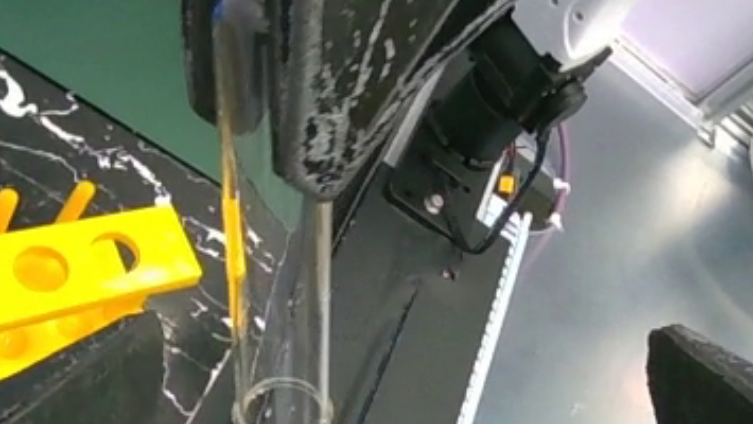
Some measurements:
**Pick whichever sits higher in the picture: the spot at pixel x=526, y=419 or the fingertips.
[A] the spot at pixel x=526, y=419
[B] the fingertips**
B

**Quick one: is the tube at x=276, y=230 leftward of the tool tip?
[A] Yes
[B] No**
A

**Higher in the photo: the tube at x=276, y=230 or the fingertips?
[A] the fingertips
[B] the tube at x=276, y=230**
B

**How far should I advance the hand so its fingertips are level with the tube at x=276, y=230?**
11 mm.

